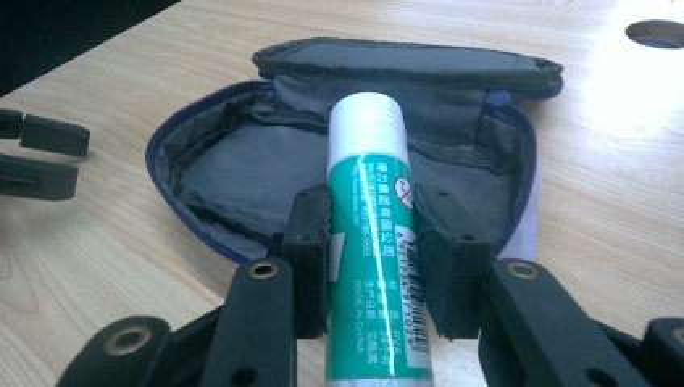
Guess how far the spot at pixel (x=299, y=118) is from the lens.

Estimated at 0.262 m.

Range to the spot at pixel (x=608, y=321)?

Estimated at 0.153 m.

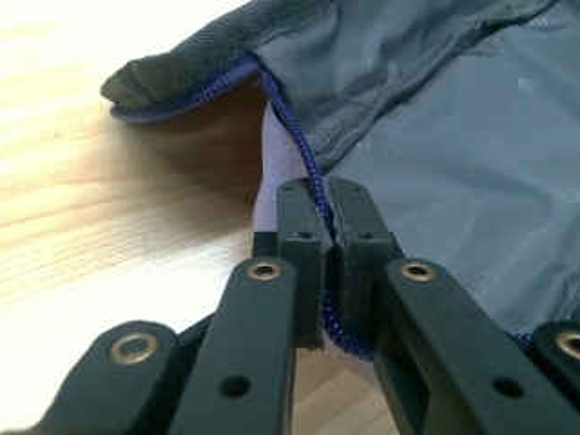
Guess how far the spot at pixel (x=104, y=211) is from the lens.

Estimated at 0.159 m.

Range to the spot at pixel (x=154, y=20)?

Estimated at 0.216 m.

